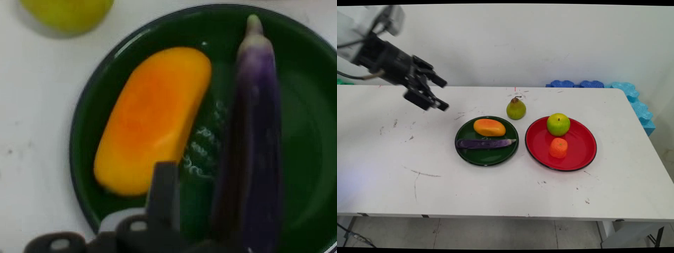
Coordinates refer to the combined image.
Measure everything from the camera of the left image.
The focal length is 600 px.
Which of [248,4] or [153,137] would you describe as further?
[248,4]

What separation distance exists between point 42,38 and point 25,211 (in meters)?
0.145

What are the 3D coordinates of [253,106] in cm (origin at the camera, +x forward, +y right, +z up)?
(42.2, 6.1, 1.4)

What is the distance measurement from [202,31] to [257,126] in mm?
107

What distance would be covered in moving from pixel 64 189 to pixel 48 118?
0.061m

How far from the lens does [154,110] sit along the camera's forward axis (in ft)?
1.393

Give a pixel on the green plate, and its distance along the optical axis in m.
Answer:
[330, 115], 0.452 m

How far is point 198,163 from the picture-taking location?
18.06 inches

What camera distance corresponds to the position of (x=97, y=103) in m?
0.460

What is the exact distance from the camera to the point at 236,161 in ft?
1.357

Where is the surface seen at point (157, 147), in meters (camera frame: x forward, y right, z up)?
(0.417, -0.008, -0.015)

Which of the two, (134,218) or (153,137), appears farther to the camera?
(153,137)

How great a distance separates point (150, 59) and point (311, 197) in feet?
0.517

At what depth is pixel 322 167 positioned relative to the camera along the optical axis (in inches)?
17.37

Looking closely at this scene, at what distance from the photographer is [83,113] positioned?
1.484 feet

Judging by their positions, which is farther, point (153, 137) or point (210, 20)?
point (210, 20)

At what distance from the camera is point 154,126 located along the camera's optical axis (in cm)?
42.1

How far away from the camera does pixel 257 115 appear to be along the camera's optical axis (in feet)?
1.378

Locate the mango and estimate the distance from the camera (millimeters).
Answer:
(151,120), 422 millimeters
